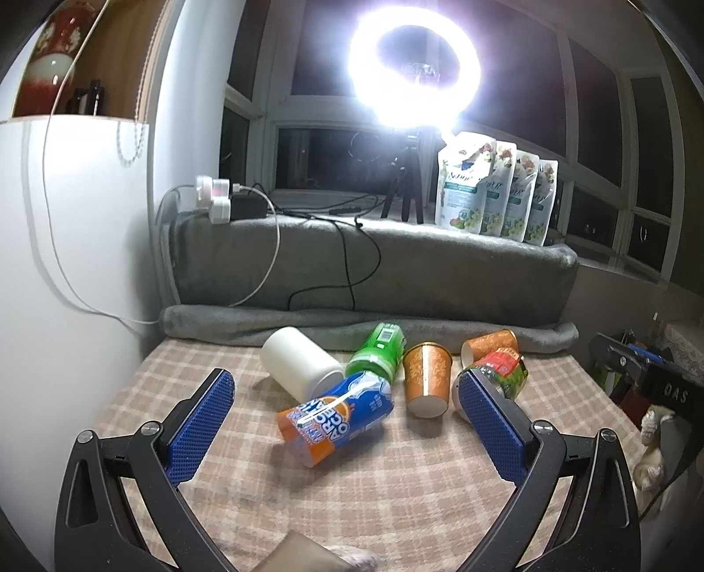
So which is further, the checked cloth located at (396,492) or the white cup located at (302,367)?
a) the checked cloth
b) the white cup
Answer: b
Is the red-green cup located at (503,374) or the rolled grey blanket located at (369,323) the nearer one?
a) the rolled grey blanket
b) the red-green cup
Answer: b
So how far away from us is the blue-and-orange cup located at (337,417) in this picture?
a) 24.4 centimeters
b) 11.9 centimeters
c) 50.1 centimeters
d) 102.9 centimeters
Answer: a
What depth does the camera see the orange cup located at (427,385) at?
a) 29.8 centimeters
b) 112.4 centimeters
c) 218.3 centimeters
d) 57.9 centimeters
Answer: a
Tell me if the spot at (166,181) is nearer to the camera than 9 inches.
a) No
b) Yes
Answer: a
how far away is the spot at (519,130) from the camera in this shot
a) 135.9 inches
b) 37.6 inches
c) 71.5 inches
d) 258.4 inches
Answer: b
